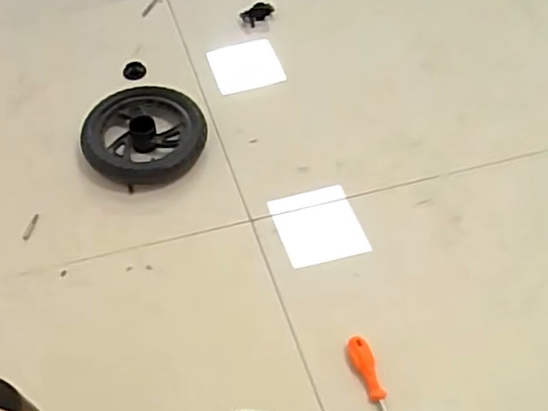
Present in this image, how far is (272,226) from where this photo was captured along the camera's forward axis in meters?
1.279

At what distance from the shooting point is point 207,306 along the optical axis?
1.122 m

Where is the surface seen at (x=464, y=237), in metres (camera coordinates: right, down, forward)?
(0.350, 0.063, 1.286)

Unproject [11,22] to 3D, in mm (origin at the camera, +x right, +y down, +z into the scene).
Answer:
(-732, -514, 1680)

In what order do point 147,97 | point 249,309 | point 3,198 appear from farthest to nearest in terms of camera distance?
point 147,97
point 3,198
point 249,309

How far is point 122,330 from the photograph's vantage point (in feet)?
3.568

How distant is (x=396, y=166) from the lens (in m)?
1.390

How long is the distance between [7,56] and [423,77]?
104.1 centimetres

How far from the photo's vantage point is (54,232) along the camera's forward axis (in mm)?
1211

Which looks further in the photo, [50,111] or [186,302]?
[50,111]

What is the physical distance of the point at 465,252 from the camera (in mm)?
1273

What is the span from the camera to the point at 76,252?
1.185 metres

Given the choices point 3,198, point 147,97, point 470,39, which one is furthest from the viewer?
point 470,39

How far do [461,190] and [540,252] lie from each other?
189mm

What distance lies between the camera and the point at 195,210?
126.1 centimetres

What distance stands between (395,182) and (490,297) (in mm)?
297

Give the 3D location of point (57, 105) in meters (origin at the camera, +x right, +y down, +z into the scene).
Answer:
(-0.532, -0.245, 1.485)

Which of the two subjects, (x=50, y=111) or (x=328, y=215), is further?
(x=50, y=111)

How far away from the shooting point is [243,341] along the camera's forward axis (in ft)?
3.495

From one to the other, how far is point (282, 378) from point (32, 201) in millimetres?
634

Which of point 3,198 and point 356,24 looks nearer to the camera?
point 3,198

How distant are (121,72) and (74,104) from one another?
0.139 metres

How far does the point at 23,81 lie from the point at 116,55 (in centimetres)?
24.5
